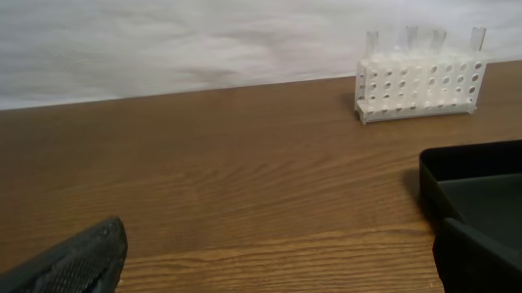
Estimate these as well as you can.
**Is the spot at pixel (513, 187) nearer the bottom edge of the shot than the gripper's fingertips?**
No.

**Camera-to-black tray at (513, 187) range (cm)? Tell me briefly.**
The black tray sits about 34.1 centimeters away.

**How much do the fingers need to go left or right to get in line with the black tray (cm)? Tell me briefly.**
Around 24.9 centimeters right.

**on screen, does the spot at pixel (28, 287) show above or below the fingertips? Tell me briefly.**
In the photo, the spot at pixel (28, 287) is below the fingertips.

